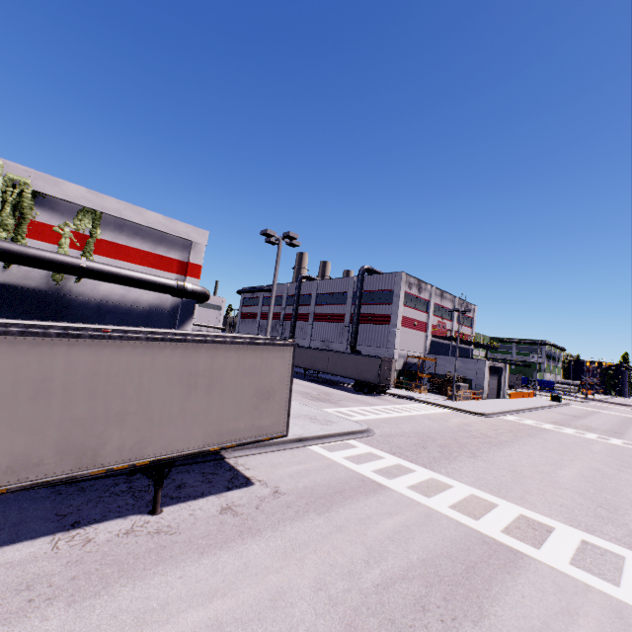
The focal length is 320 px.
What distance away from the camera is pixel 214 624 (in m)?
4.56

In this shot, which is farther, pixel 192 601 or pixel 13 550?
pixel 13 550

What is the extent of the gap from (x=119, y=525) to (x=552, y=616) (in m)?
8.28

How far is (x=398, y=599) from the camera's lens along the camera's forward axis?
547cm

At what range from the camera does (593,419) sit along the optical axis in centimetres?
3634

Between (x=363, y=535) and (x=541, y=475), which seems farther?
(x=541, y=475)

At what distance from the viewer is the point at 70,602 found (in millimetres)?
4609

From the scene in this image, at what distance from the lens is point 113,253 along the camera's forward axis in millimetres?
18594

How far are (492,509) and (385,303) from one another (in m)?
33.7

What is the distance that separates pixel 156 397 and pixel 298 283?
47.4 meters

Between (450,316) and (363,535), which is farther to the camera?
(450,316)

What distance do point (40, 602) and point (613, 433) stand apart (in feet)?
126

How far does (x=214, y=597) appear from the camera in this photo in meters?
5.02

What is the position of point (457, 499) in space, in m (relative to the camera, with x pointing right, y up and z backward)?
(4.44, -5.73, -9.89)

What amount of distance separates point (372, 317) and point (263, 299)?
2812 cm

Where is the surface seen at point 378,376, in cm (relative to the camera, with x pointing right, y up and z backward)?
(627, -607, -3159)

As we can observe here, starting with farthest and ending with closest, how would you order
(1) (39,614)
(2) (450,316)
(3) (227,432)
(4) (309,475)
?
1. (2) (450,316)
2. (4) (309,475)
3. (3) (227,432)
4. (1) (39,614)

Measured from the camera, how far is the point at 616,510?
10648mm

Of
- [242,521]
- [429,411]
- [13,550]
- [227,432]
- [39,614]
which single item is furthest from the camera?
[429,411]

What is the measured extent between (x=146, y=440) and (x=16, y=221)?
16206mm

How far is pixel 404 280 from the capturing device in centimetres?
4116

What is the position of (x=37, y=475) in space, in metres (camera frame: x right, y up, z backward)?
(-4.90, -2.80, -5.55)

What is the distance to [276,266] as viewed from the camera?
17969 mm
